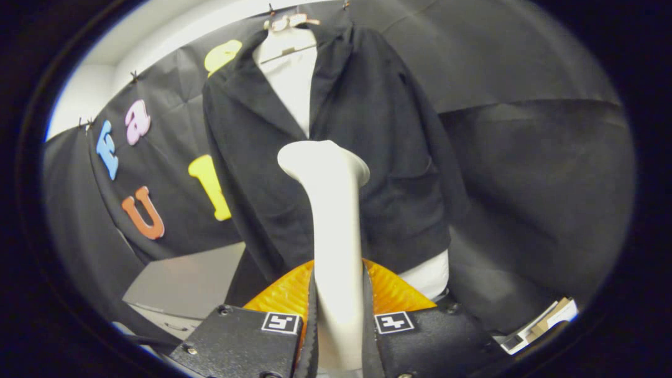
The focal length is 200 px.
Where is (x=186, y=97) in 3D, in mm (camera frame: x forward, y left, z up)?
(548, 614, 415)

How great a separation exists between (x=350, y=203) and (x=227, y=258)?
1.476 ft

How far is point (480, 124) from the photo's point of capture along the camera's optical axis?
382mm

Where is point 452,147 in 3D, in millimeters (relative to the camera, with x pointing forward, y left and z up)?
(517, -349, 142)

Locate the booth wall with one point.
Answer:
(529, 110)

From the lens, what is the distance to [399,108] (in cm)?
32.3

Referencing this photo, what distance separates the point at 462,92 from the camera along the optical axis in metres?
0.370

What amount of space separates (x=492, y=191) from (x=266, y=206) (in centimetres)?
60.2

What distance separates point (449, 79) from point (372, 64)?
246 millimetres

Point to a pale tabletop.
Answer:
(188, 285)

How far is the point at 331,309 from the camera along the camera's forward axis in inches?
3.60

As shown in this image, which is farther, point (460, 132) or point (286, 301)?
point (460, 132)

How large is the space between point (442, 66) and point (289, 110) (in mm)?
423

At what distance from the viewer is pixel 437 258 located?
37.7 centimetres

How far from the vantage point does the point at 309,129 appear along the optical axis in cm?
32.8

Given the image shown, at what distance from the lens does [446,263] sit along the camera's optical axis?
386 millimetres

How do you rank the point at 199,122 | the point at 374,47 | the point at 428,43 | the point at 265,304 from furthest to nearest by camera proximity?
1. the point at 199,122
2. the point at 428,43
3. the point at 374,47
4. the point at 265,304

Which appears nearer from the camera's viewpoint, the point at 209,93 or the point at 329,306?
the point at 329,306

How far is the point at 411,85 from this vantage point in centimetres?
32.5
